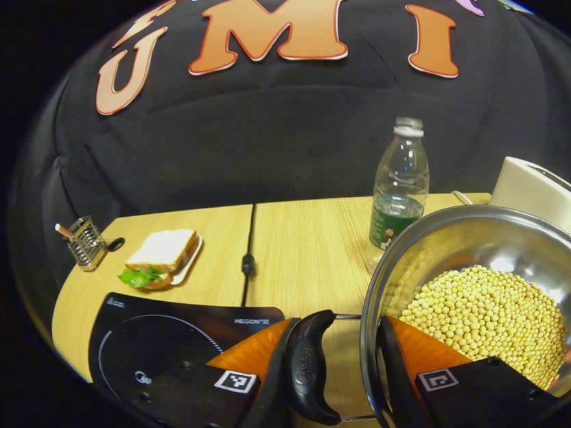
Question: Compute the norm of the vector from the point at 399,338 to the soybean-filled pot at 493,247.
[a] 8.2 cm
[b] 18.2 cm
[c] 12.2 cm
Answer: b

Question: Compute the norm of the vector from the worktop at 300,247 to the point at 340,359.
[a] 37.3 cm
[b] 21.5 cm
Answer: b

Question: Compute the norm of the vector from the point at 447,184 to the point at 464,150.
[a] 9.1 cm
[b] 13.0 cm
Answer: b

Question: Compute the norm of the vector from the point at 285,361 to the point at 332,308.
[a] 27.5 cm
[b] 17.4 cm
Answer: b

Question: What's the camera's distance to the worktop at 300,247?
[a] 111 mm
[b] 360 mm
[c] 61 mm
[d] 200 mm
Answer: b

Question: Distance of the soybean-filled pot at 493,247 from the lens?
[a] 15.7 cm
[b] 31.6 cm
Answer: a

